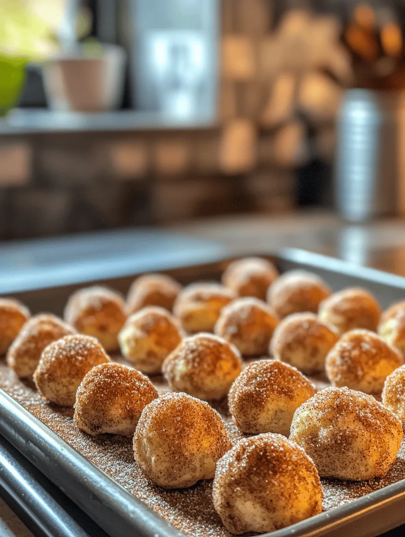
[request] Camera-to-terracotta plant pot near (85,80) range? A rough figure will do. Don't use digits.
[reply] Five feet
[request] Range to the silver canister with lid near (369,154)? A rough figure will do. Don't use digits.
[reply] Five feet
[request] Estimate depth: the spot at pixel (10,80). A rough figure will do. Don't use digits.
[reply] Five feet
